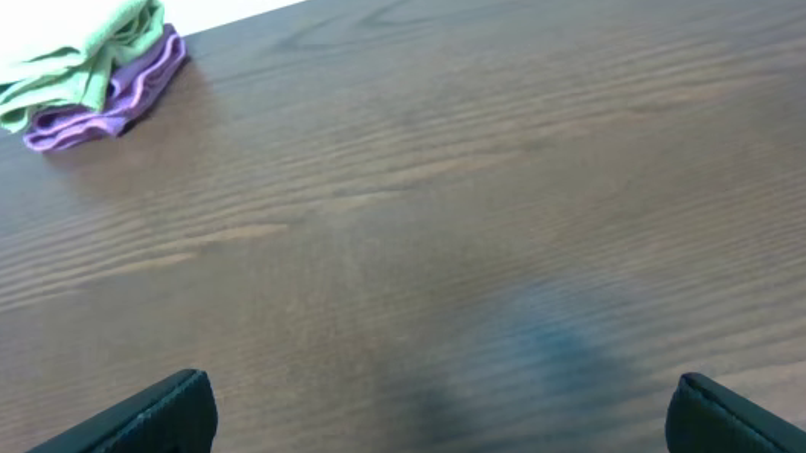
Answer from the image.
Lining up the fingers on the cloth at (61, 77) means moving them 29cm left and 1cm up.
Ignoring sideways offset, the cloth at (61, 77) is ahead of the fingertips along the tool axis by 32cm.
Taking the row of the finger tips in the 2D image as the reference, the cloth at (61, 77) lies above it.
